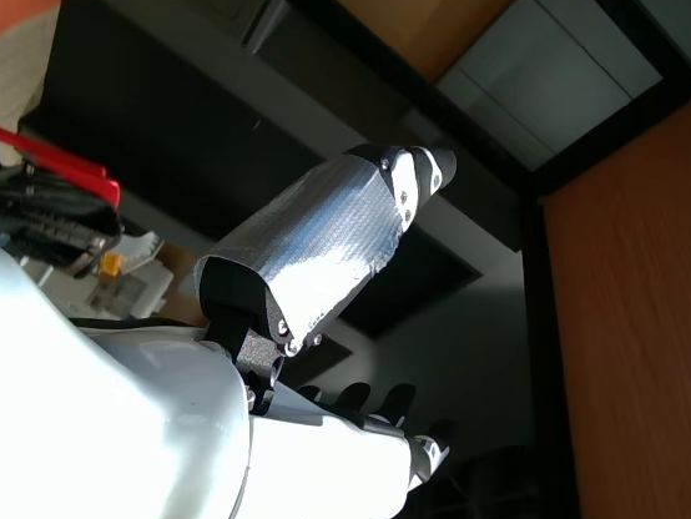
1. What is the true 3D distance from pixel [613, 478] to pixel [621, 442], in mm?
They're about 36 mm apart.
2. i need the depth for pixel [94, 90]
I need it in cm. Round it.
272 cm from the camera.
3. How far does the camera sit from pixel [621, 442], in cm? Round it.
It's 47 cm away.
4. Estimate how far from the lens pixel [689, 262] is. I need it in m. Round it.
Somewhere near 0.51 m.
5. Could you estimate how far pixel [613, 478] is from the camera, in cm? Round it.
46 cm.
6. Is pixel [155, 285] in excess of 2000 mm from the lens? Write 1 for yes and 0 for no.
1
